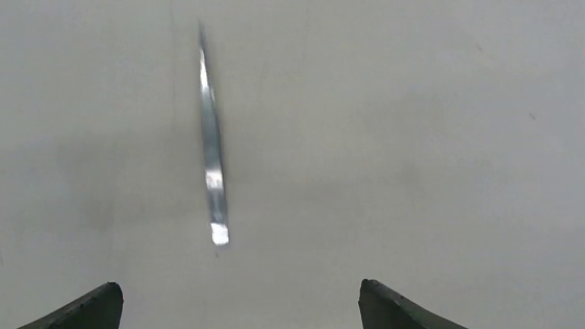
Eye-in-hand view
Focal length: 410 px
For alignment with the tweezers at (209,117), would you move the gripper left or right?
1. left 2. right
-> 1
How far must the jaws travel forward to reach the level of the tweezers at (209,117)?
1. 0.13 m 2. 0.03 m 3. 0.06 m
-> 1
